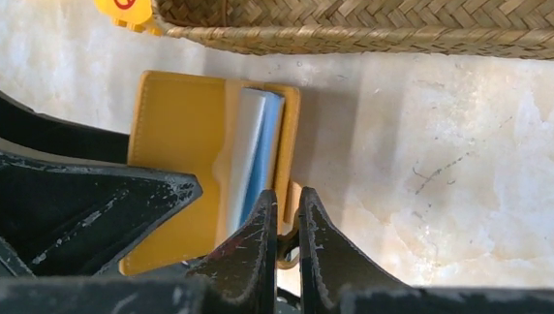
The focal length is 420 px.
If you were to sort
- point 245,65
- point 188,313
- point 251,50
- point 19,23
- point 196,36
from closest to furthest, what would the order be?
point 188,313
point 196,36
point 251,50
point 245,65
point 19,23

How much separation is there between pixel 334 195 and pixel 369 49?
86 mm

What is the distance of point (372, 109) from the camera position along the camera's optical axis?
21.5 centimetres

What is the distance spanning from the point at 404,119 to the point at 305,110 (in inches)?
2.23

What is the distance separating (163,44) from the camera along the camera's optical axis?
0.290m

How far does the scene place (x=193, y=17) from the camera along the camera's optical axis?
235mm

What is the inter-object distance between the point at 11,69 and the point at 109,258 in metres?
0.295

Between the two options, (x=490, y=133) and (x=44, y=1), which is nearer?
(x=490, y=133)

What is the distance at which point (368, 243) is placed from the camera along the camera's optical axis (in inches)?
8.83

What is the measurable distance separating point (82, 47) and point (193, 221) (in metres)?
0.199

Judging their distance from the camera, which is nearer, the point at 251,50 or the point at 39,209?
the point at 39,209

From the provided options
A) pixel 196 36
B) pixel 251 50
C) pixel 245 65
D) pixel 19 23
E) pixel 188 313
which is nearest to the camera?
pixel 188 313

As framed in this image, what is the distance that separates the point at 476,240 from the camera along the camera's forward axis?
0.637 feet

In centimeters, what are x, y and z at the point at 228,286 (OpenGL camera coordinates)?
(-0.8, -2.1, -7.1)

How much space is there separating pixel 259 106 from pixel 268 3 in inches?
2.95

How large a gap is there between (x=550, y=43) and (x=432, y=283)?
13.2 centimetres

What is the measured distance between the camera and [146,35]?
0.298 meters

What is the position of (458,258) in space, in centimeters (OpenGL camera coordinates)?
(8.8, -4.9, -20.0)

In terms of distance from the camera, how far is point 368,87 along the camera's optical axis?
21.5cm

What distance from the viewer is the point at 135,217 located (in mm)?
198

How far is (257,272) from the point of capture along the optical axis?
79 mm

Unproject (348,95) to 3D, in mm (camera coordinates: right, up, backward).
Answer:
(38, 33, -221)

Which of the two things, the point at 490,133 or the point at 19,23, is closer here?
the point at 490,133
